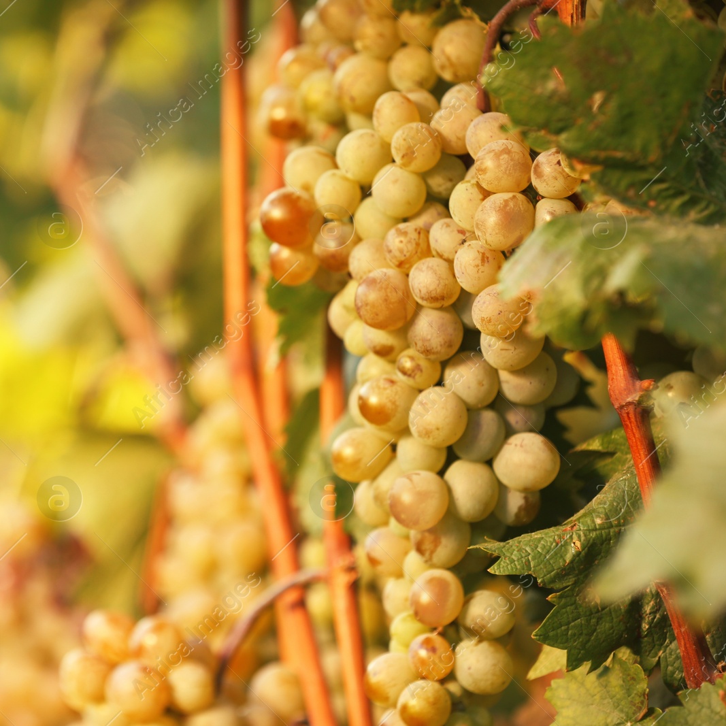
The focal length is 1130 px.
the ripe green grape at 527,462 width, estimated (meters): 0.016
